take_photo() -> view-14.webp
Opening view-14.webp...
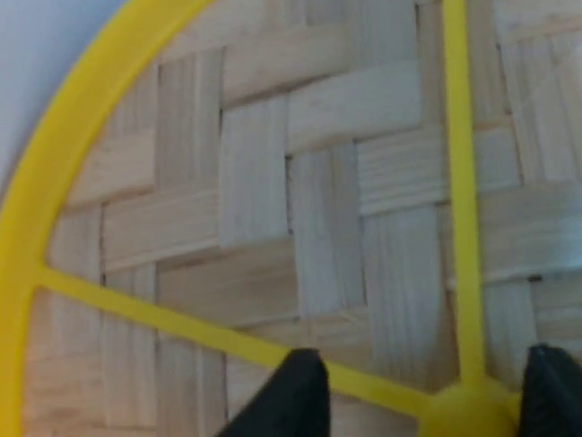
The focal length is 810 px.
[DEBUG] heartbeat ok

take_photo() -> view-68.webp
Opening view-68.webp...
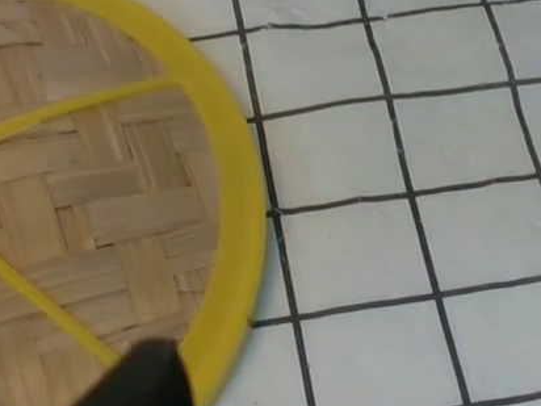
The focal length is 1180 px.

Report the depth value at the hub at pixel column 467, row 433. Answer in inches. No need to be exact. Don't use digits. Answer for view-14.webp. Five inches
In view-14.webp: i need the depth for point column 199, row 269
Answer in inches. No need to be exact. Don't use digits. Six inches
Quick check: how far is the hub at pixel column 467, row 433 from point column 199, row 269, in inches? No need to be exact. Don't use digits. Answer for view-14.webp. Two inches
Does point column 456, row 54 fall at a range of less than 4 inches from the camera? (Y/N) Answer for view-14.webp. N
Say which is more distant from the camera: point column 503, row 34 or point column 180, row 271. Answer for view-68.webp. Point column 503, row 34
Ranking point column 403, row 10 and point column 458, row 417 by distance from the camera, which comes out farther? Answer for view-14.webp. Point column 403, row 10
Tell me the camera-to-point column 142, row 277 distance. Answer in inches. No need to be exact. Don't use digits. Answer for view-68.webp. Fourteen inches
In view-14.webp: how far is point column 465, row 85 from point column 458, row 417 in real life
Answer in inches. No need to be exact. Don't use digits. Two inches
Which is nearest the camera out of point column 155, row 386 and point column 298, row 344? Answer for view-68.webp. Point column 155, row 386
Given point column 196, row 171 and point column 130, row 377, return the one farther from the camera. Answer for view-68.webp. Point column 196, row 171
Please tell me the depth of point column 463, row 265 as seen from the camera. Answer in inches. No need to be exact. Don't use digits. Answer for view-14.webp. Five inches
